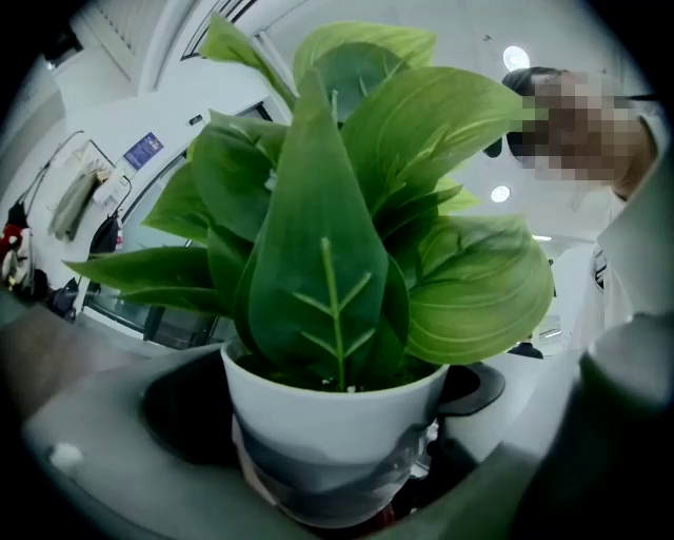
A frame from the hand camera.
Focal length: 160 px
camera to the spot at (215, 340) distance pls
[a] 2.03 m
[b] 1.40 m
a
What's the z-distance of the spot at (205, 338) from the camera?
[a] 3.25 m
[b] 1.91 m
b
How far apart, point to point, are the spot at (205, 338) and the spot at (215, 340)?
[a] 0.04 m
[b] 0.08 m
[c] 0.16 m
c
